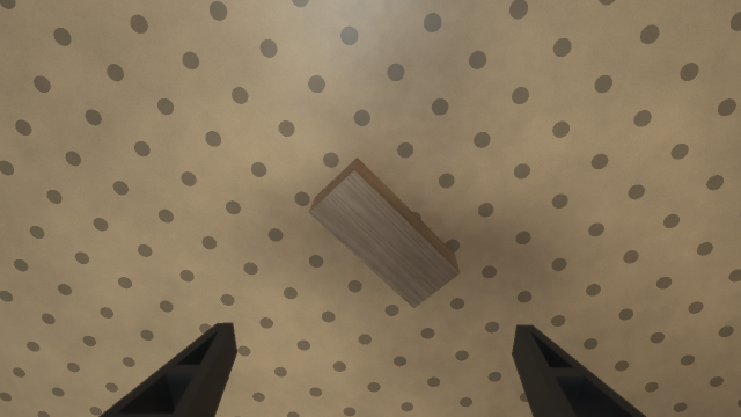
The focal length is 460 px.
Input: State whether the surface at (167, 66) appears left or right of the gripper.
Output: Left, that's it.
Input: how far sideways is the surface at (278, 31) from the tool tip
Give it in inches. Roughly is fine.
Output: For the surface at (278, 31): 2 inches left.
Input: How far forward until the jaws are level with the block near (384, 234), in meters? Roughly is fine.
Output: Close to 0.11 meters.
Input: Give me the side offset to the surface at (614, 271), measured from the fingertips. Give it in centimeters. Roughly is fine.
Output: 14 centimeters right.
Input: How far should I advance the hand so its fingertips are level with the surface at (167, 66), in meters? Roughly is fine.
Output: Something like 0.14 meters.
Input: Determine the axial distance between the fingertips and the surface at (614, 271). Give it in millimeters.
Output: 132 millimeters in the pointing direction.
